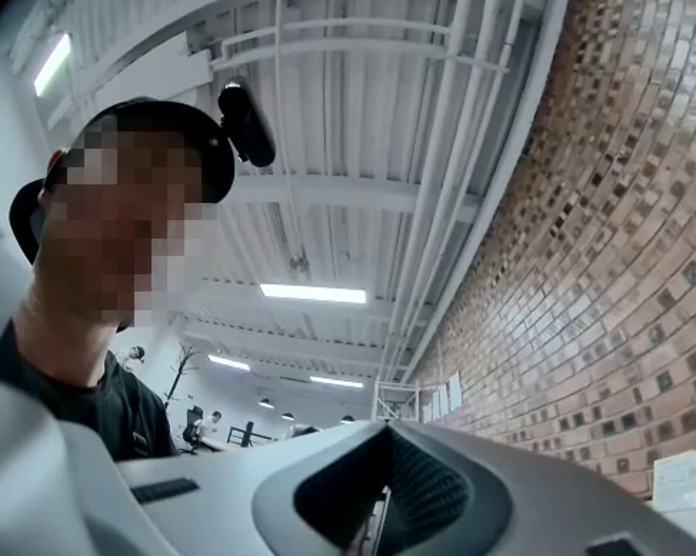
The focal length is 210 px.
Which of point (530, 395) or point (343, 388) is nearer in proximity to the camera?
point (530, 395)

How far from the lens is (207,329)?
15.107 feet

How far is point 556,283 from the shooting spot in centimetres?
64.1

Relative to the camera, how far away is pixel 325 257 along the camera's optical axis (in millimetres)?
2746

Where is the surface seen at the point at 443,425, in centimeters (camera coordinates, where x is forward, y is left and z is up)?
(155.5, -84.2, -134.5)

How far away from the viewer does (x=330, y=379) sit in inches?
171.80

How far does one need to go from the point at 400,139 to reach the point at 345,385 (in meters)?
4.504

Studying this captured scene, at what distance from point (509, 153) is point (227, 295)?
395.5 cm

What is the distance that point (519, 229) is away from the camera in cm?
97.5

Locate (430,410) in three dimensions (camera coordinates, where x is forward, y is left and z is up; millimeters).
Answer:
(1994, -890, -1481)

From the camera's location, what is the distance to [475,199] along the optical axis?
1698 mm

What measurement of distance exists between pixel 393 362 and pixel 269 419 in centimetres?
345.9

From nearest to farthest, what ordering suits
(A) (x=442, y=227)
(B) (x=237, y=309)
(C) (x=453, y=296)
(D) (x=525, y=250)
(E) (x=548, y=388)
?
(E) (x=548, y=388) < (D) (x=525, y=250) < (A) (x=442, y=227) < (C) (x=453, y=296) < (B) (x=237, y=309)

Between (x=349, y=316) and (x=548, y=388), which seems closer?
(x=548, y=388)

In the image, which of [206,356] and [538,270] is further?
[206,356]

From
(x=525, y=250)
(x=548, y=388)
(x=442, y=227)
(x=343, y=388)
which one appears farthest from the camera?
(x=343, y=388)

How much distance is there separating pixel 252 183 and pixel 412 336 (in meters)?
3.159

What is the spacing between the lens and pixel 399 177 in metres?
1.903

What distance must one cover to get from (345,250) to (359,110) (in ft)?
4.838

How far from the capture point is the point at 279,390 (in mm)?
4853

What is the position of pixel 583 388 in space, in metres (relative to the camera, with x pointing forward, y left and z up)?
(0.395, -0.775, -0.348)

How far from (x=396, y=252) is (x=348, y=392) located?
369.1 cm

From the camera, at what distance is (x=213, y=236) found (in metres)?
2.818
